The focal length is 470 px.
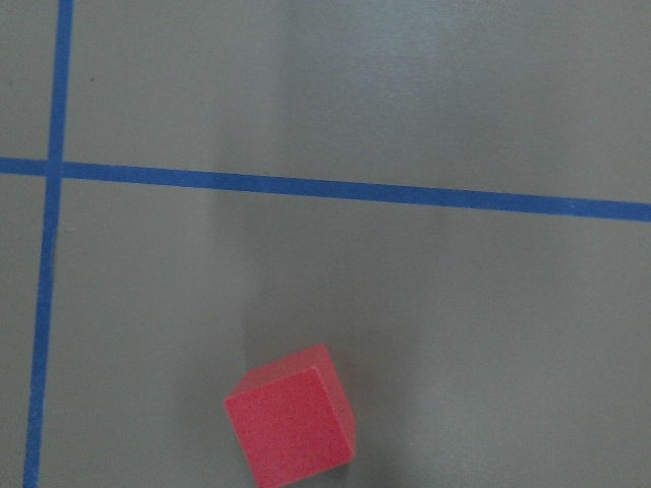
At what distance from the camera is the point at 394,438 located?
278mm

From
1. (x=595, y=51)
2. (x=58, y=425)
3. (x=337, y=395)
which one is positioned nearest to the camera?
(x=337, y=395)

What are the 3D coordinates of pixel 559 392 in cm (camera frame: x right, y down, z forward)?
(13.5, 8.7, 27.0)

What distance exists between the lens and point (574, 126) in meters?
0.269

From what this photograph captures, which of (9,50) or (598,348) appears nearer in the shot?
(598,348)

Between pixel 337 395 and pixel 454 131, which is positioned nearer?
pixel 337 395

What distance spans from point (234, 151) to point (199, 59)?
60 mm

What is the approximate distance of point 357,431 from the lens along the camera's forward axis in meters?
0.280

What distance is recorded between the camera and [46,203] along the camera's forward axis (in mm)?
291

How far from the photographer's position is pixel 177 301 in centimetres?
28.6

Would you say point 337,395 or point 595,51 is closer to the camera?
point 337,395

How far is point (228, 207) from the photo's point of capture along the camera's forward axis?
28.3 cm

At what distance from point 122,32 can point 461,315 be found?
26.7 cm

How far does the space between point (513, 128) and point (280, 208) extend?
0.144m

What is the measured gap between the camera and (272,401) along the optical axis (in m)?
0.219

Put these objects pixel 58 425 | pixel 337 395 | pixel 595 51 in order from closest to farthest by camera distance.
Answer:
pixel 337 395 < pixel 595 51 < pixel 58 425

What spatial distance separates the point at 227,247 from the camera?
28.4 cm

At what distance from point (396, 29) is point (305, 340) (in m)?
0.192

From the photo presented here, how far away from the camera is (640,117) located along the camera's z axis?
0.266 metres

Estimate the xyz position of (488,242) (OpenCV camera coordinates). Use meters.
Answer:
(0.095, 0.000, 0.274)

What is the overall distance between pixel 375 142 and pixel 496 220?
3.30 inches

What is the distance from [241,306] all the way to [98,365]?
0.097m

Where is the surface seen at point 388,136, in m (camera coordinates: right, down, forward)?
(0.037, -0.062, 0.277)
